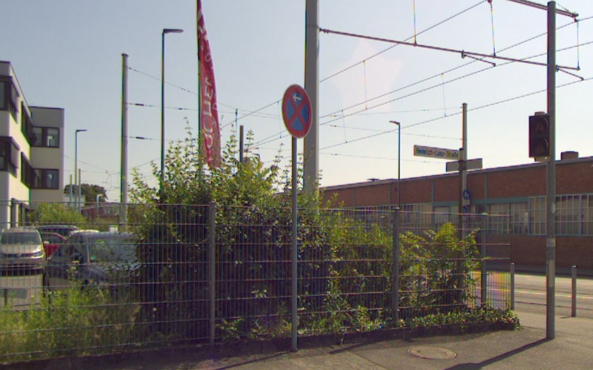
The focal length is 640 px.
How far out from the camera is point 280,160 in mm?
8321

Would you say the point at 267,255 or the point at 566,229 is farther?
the point at 566,229

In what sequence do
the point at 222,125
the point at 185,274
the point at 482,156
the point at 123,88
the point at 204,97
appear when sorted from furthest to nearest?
the point at 482,156, the point at 123,88, the point at 204,97, the point at 222,125, the point at 185,274

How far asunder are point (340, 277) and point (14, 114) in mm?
41418

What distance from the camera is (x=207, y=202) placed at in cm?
733

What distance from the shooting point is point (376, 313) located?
7.98m

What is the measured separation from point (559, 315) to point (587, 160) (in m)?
24.2

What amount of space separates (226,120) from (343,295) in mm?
2887

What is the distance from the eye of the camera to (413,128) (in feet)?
30.8

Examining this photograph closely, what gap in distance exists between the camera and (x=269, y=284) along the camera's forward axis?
770 centimetres

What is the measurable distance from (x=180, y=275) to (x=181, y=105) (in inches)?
77.1

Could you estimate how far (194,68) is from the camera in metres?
17.0

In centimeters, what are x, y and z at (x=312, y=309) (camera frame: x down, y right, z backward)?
(150, 20, -791)

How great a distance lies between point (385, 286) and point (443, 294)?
191cm

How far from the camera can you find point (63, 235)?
6.59 meters

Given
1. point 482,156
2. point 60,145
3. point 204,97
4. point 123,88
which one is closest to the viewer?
point 204,97

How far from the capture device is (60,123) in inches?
2188

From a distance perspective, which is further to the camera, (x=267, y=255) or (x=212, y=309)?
(x=267, y=255)

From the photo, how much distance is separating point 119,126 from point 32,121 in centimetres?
3610

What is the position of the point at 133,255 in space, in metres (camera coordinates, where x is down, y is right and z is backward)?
(0.86, -2.06, -8.05)

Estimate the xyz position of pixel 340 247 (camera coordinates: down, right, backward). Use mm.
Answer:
(868, 637, -9108)

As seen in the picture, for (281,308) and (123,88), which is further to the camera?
(123,88)

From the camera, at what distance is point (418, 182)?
4266 cm
